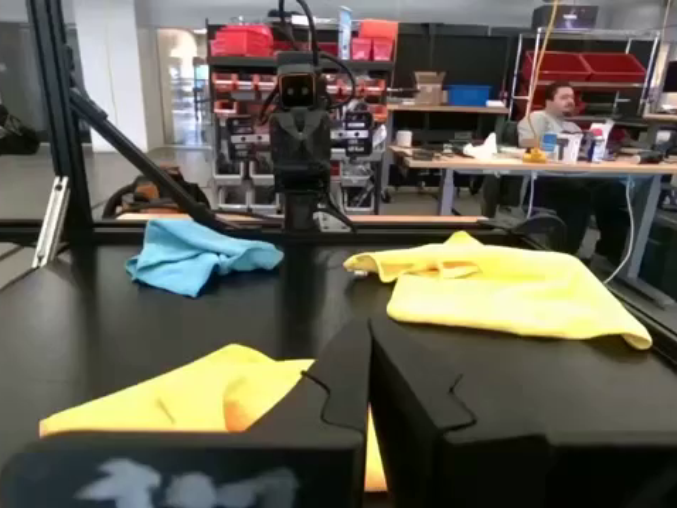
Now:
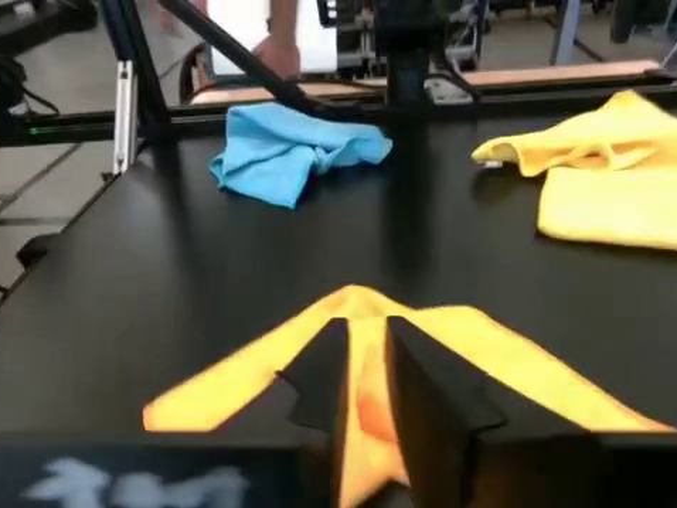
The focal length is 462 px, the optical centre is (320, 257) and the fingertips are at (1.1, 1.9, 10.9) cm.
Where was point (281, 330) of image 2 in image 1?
[174, 372]
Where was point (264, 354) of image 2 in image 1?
[156, 389]
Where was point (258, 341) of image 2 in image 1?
[152, 380]
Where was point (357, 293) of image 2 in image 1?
[238, 349]
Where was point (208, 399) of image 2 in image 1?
[100, 419]
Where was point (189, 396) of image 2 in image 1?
[79, 413]
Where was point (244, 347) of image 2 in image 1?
[137, 384]
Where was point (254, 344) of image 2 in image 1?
[147, 382]
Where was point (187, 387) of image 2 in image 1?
[79, 406]
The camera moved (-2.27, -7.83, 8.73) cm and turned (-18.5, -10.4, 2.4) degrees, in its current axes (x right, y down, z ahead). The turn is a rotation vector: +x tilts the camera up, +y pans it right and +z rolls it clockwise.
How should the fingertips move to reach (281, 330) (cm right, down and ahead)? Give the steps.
Same point in image 1: (174, 372)
Lens distortion: small
Corrected for the turn = (174, 372) rotated by (18.5, 10.4, -2.4) degrees = (267, 223)
Parallax in y = 223 - 330 = -107 px
Pixels from centre = 223 - 257 = -34 px
Depth = (focal length · move down - pixels from centre · move ahead) / parallax = (462 · (-7.83) - (-34) · 8.73) / (-107) = (-3617.46 - (-296.82)) / (-107) = -3320.64 / (-107) = 31.0 cm
Right of the camera = (x - centre x) · depth / focal length = (281 - 320) · 31.0 / 462 = -2.6 cm
Down from the camera = (y - centre y) · depth / focal length = (330 - 257) · 31.0 / 462 = 4.9 cm
From the fingertips = (right, down, depth) - fingertips = (-2.6, 4.9, 31.0) - (1.1, 1.9, 10.9) = (-3.7, 3.0, 20.1) cm
Is that point where the fingertips would close? no
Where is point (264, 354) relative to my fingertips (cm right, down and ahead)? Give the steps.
Same point in image 1: (156, 389)
Lens distortion: small
Corrected for the turn = (156, 389) rotated by (18.5, 10.4, -2.4) degrees = (253, 238)
Parallax in y = 238 - 354 = -116 px
Pixels from centre = 238 - 257 = -19 px
Depth = (focal length · move down - pixels from centre · move ahead) / parallax = (462 · (-7.83) - (-19) · 8.73) / (-116) = (-3617.46 - (-165.87)) / (-116) = -3451.59 / (-116) = 29.8 cm
Right of the camera = (x - centre x) · depth / focal length = (264 - 320) · 29.8 / 462 = -3.6 cm
Down from the camera = (y - centre y) · depth / focal length = (354 - 257) · 29.8 / 462 = 6.3 cm
From the fingertips = (right, down, depth) - fingertips = (-3.6, 6.3, 29.8) - (1.1, 1.9, 10.9) = (-4.7, 4.4, 18.9) cm
Is that point where the fingertips would close? no
